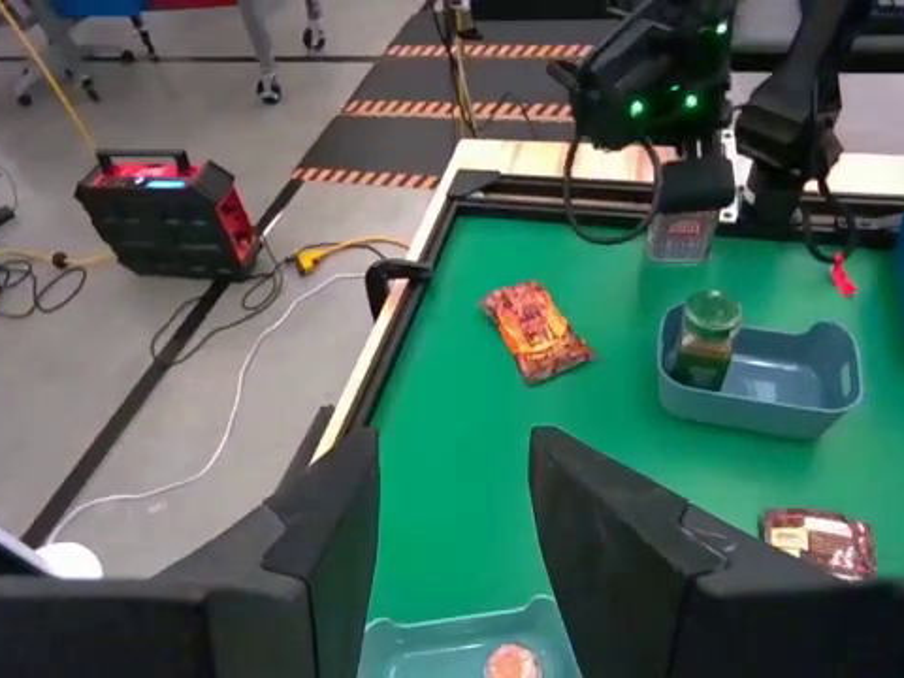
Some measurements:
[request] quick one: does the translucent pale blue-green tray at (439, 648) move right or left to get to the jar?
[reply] Right.
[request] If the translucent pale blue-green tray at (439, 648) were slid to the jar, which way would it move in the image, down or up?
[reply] Up.
